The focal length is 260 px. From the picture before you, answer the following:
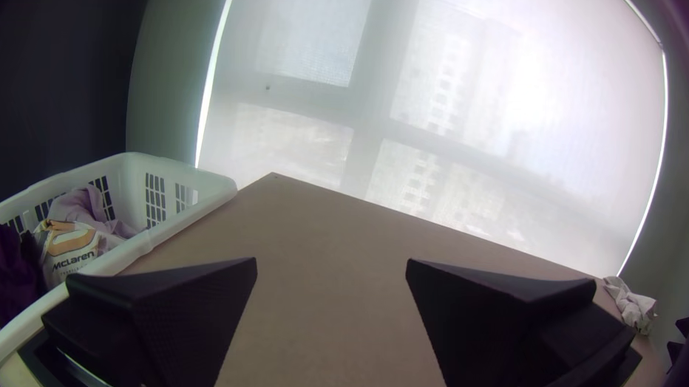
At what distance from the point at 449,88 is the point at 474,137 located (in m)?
0.151

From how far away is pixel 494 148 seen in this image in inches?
24.67

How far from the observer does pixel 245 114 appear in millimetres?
724

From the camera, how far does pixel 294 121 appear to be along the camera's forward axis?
0.704 metres

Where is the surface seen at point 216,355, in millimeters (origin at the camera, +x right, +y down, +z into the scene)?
(-40, 52, 62)

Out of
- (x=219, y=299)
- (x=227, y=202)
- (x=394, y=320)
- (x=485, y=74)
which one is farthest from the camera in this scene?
(x=485, y=74)

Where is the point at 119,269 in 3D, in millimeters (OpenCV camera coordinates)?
(-237, 79, 182)

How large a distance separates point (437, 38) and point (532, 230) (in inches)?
25.80

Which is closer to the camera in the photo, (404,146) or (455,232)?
(455,232)

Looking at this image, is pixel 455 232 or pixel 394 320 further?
pixel 455 232

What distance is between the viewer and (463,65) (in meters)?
0.579

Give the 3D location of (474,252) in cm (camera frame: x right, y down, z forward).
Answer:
(26.4, 11.6, 45.7)

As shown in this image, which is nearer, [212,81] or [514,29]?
[514,29]

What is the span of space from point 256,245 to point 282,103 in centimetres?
50.7

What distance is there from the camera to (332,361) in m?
0.187

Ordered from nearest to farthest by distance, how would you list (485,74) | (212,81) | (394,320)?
(394,320) < (485,74) < (212,81)

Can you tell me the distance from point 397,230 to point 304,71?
49.9 centimetres

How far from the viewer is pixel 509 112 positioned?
589 mm

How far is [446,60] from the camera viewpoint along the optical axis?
58.4 cm

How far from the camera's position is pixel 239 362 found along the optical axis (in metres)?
0.159

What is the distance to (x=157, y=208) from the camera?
0.494 meters

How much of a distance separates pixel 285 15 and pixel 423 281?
0.790 metres

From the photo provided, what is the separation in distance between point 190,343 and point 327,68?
0.707m
